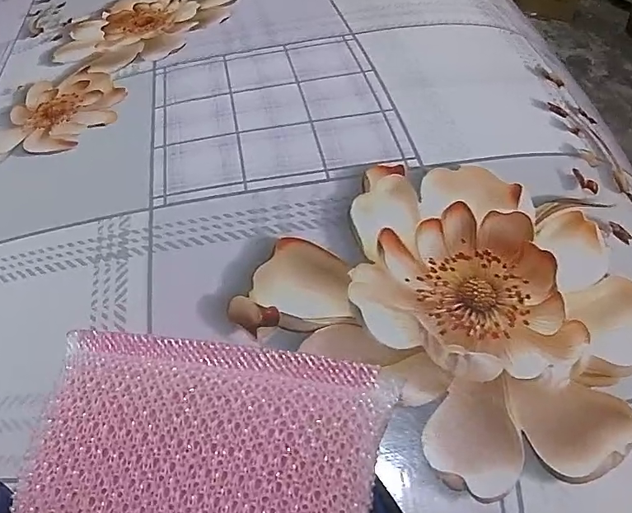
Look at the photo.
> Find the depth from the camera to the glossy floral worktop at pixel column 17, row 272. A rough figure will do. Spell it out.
One hundred sixty-three millimetres.
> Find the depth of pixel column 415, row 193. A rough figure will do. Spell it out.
One hundred seventy-seven millimetres.
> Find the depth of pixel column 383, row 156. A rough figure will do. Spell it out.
One hundred eighty-eight millimetres.
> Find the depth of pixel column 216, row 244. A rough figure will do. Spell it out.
One hundred sixty-seven millimetres.
